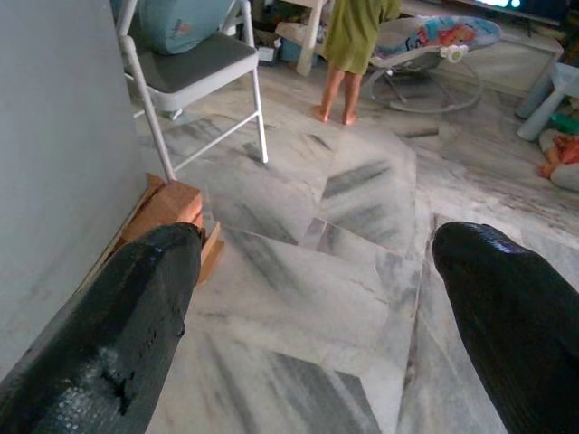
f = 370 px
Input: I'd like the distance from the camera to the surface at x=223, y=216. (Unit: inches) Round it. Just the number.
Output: 44
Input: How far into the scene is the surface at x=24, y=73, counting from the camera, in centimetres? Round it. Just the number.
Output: 43
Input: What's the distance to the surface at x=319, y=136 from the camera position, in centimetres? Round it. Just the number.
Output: 151
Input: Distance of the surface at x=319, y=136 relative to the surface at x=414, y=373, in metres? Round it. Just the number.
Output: 0.96
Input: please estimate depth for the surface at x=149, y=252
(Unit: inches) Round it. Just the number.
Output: 3
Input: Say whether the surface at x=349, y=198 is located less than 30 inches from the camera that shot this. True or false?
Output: False
